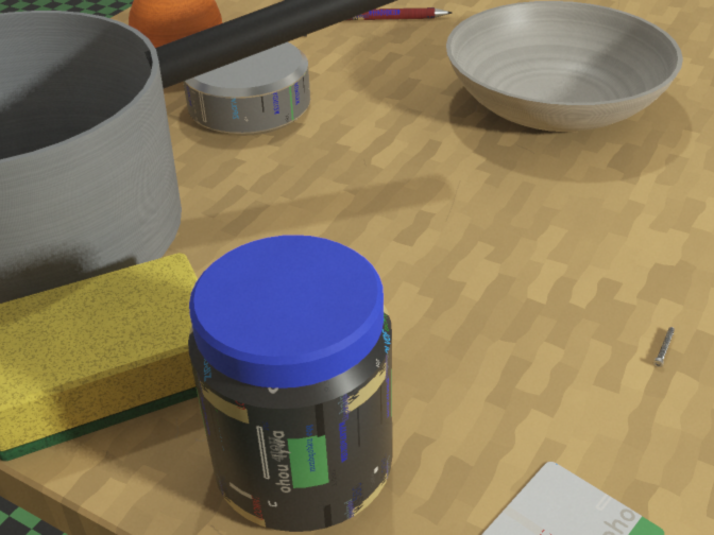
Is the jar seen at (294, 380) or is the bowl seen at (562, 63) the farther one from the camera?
The bowl.

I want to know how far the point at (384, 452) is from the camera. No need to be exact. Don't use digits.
Thirty-five centimetres.

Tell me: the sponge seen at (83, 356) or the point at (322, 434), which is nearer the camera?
The point at (322, 434).

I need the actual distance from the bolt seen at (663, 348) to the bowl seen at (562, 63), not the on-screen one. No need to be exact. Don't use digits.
Twenty-nine centimetres.

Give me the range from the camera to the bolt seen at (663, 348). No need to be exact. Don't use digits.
Forty-two centimetres.

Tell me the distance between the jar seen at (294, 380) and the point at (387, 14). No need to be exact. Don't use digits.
Forty-nine centimetres.

